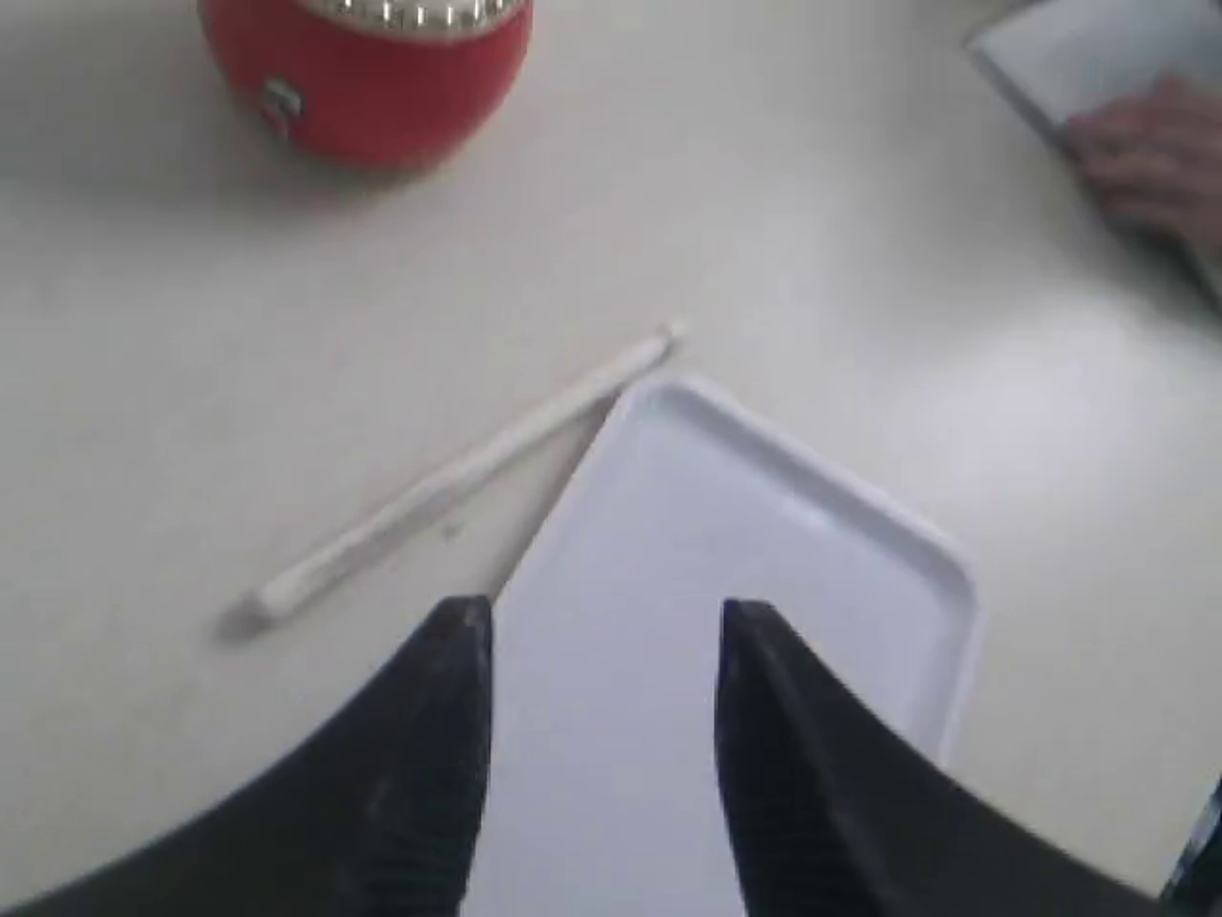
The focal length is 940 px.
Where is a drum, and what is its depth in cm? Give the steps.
Pixel: (363, 81)
Edges: (231, 84), (510, 84)
Size in the image = 510 − 231 = 279 px
Actual size ≈ 11.2 cm
Depth = focal length × actual size / size in the image = 940 × 11.2 / 279 = 37.7 cm
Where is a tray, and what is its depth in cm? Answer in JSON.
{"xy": [690, 507], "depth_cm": 40.9}
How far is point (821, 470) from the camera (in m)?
0.440
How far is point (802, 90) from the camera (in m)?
0.552
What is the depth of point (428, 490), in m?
0.369
